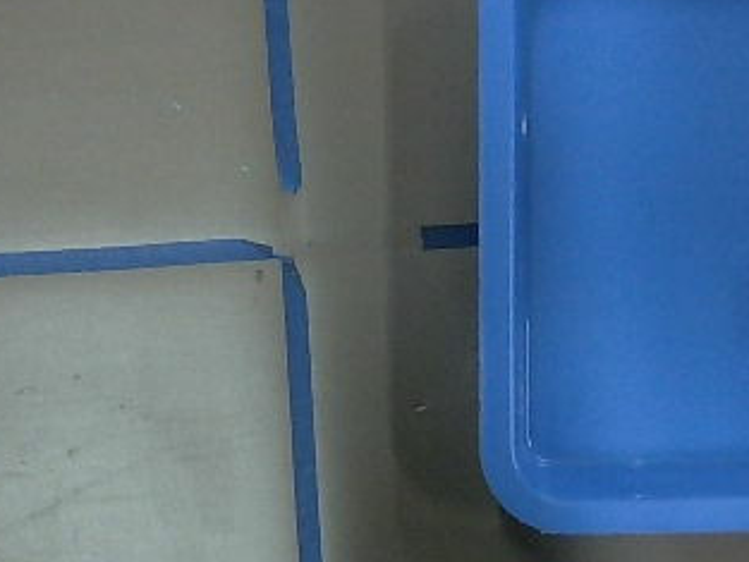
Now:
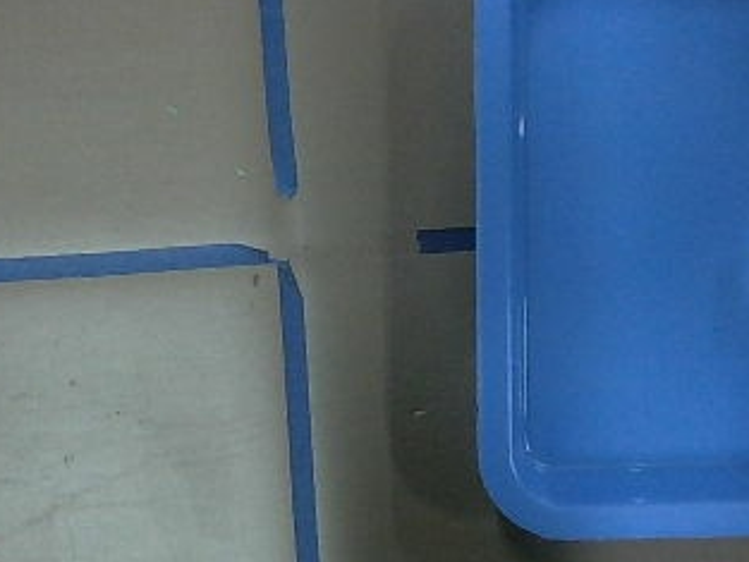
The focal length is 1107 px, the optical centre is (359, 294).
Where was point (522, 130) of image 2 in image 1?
[526, 127]
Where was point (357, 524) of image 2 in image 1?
[360, 519]
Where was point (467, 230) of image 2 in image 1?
[470, 226]
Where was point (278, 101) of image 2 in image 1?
[283, 97]
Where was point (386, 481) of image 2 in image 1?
[389, 476]
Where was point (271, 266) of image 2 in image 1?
[275, 262]
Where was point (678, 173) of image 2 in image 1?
[681, 170]
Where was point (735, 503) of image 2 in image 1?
[737, 499]
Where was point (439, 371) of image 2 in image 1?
[442, 367]
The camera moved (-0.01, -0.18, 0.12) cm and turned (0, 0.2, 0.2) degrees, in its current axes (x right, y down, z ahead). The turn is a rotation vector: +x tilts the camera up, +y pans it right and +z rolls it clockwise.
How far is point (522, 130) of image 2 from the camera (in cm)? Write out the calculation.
Match in image 1: (526, 127)
Lens distortion: small
With the camera's turn undone = (526, 127) rotated by (0, -0.2, -0.2) degrees = (521, 127)
Parallax in y = 127 - 130 = -3 px, too small to triangulate
Depth by eye: about 47.6 cm
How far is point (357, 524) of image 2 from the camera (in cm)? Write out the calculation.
Match in image 1: (360, 519)
Lens distortion: small
With the camera's turn undone = (360, 519) rotated by (0, -0.2, -0.2) degrees = (357, 519)
Parallax in y = 519 - 524 = -5 px, too small to triangulate
Depth by eye: about 48.9 cm
